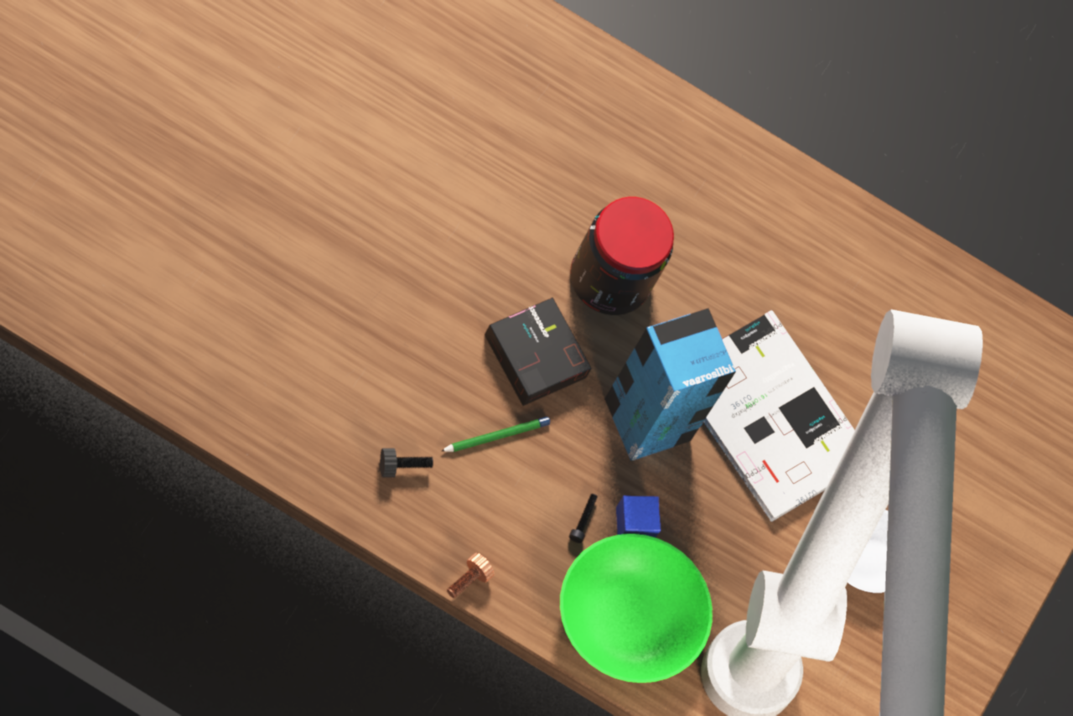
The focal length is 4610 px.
does the pen @ column 498, row 434 exceed 3 m in distance from the camera
yep
Give me the depth of the box @ column 670, row 384. Round it.
4.4 m.
Between the box @ column 670, row 384 and the bolt @ column 474, row 573, how far is it? Round it.
approx 0.3 m
is the point at column 806, row 112 more distant from the lens than the bolt @ column 474, row 573
yep
How far is the point at column 674, row 297 from where the picture was taken? Round it.
It's roughly 4.7 m from the lens.
Let me know whether the bowl @ column 636, row 608 is farther from the camera than 5.9 m.
nope
How far does the point at column 106, row 32 lie from the point of view of this shot? Round it.
Looks like 4.6 m.
